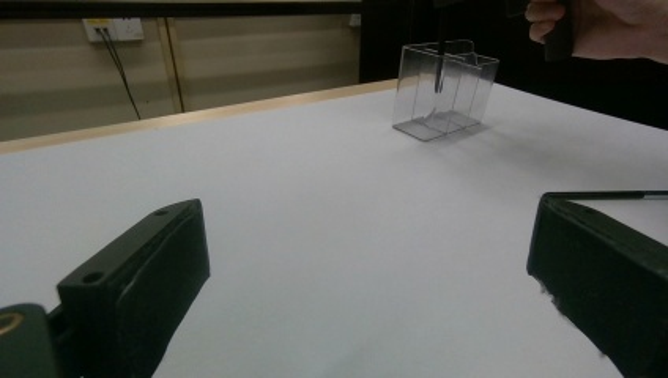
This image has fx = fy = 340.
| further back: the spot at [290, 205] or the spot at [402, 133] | spot at [402, 133] |
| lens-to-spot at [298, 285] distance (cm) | 21 |
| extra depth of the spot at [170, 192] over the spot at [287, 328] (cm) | 10 |
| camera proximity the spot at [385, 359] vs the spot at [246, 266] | spot at [385, 359] |
